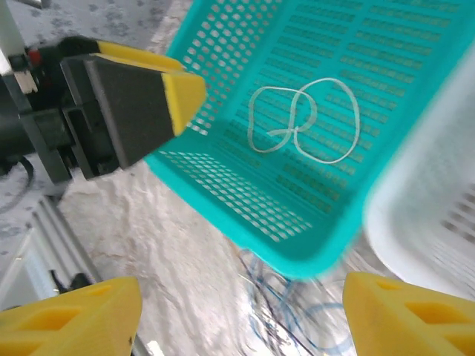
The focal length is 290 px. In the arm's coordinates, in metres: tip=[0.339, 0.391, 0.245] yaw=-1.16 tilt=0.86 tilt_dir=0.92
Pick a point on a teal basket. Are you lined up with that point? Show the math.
Teal basket: at (289, 208)
Going straight down, the gripper lands at: (330, 271)
Error right in the image ≈ -0.057 m
Error up in the image ≈ 0.062 m
Image right, in the arm's axes = (cos(yaw), sin(yaw)) = (cos(-1.16), sin(-1.16)) = (0.399, -0.917)
Image up, in the arm's axes = (-sin(yaw), cos(yaw)) = (0.917, 0.399)
Move = error right * image right + error up * image up = -0.057 * (0.399, -0.917) + 0.062 * (0.917, 0.399) = (0.034, 0.077) m
Target = tip + move = (0.339, 0.391) + (0.034, 0.077) = (0.373, 0.468) m
Distance to move = sqrt(0.034^2 + 0.077^2) = 0.084 m
Lined up (within 0.02 m)? 0.084 >= 0.02, so no
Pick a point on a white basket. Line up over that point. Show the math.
White basket: at (419, 211)
Going straight down, the gripper lands at: (330, 271)
Error right in the image ≈ 0.059 m
Error up in the image ≈ 0.043 m
Image right, in the arm's axes = (cos(yaw), sin(yaw)) = (cos(-1.16), sin(-1.16)) = (0.399, -0.917)
Image up, in the arm's axes = (-sin(yaw), cos(yaw)) = (0.917, 0.399)
Move = error right * image right + error up * image up = 0.059 * (0.399, -0.917) + 0.043 * (0.917, 0.399) = (0.063, -0.037) m
Target = tip + move = (0.339, 0.391) + (0.063, -0.037) = (0.402, 0.354) m
Distance to move = sqrt(0.063^2 + (-0.037)^2) = 0.073 m
Already lined up (within 0.02 m)? 0.073 >= 0.02, so no
